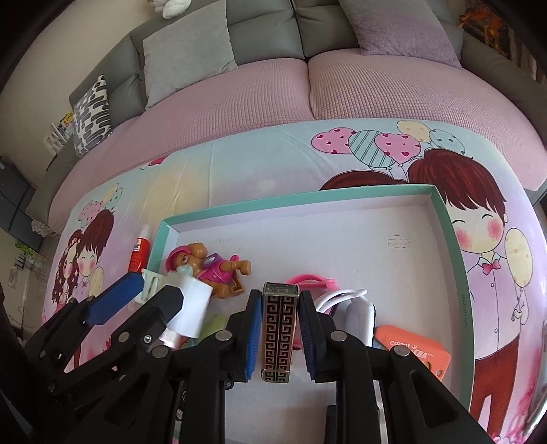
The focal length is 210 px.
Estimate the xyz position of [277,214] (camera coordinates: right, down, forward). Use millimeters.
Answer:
(0, -26, 204)

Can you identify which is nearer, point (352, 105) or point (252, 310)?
point (252, 310)

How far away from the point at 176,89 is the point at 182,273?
0.776m

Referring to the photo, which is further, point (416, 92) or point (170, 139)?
point (170, 139)

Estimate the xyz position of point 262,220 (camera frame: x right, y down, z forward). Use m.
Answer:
(-0.015, -0.021, 0.212)

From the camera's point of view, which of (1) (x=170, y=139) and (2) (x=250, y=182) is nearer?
(2) (x=250, y=182)

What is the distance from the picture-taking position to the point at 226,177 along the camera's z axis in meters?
0.261

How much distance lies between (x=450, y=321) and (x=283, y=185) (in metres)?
0.220

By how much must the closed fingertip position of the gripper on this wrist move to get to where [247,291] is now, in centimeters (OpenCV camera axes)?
(-2.8, 0.9, 5.6)

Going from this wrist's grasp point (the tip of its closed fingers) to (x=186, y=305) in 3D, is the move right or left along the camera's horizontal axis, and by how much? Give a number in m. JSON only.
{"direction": "left", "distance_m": 0.066}

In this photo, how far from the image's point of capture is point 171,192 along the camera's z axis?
28.1 centimetres

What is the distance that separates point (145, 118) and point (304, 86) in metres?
0.559

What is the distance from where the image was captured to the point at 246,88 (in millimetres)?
420

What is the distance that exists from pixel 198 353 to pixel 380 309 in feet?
0.458

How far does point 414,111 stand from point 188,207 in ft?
1.338

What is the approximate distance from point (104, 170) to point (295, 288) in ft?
2.362

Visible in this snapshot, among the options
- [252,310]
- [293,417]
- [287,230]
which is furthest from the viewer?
[287,230]

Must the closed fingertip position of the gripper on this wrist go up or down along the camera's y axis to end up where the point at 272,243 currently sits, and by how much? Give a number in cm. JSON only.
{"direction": "up", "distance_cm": 3.5}

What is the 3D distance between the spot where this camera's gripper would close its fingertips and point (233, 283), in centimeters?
5.7

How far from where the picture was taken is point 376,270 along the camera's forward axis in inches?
6.42

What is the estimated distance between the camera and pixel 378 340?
122 mm

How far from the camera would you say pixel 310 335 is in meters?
0.082

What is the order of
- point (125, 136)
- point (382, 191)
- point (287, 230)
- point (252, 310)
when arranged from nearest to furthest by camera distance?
point (252, 310), point (382, 191), point (287, 230), point (125, 136)

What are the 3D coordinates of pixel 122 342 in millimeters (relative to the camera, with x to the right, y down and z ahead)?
(-74, 48, 71)

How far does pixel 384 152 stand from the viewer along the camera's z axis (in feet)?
0.704

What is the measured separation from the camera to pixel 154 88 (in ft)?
1.776

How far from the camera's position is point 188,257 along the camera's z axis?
0.170 metres
